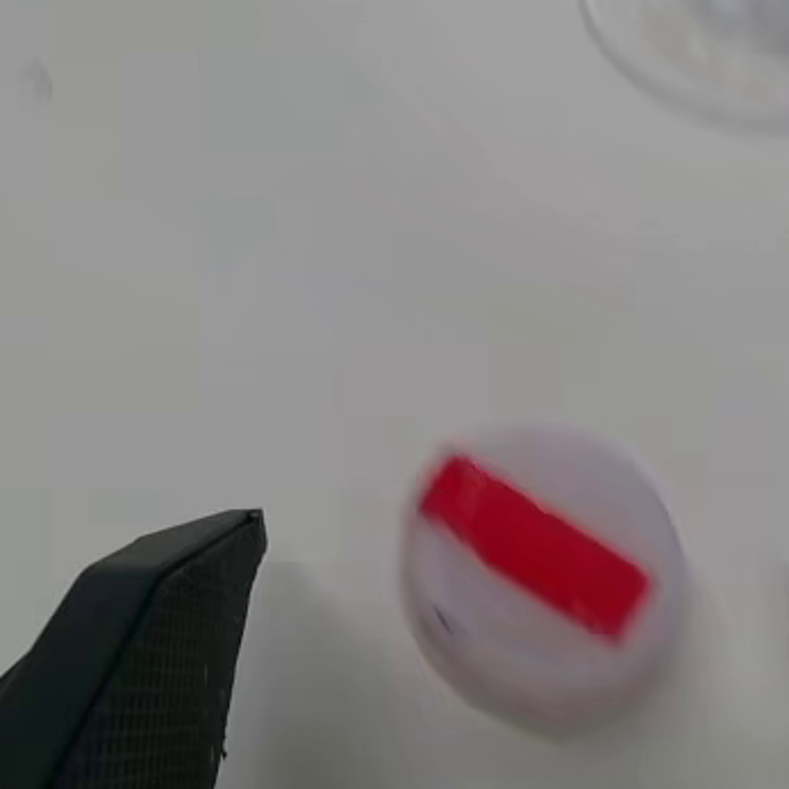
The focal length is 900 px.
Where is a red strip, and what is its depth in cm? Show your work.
Position in the image: (521, 537)
Opposite edges: (433, 482), (633, 611)
Size in pixels = sqrt((633 - 433)**2 + (611 - 482)**2) = 238 px
Actual size ~ 2.9 cm
Depth = focal length * actual size / size in pixels = 900 * 2.9 / 238 = 11.0 cm
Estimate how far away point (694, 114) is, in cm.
18.5
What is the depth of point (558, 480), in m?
0.116
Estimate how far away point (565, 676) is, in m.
0.105
